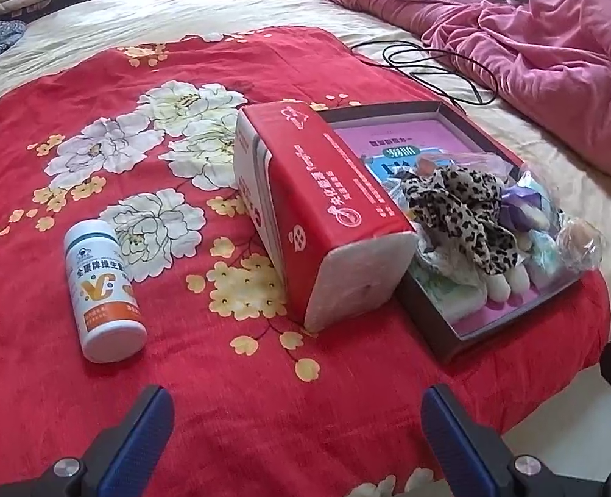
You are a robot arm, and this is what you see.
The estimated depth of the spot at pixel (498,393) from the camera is 25 centimetres.
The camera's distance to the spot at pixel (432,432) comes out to 10 centimetres.
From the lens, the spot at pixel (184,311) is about 27 centimetres away.
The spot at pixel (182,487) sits 18 centimetres from the camera.
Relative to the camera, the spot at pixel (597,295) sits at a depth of 31 centimetres.
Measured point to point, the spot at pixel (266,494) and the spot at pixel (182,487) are 5 centimetres apart.
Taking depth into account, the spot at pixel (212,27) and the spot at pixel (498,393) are 92 centimetres apart.
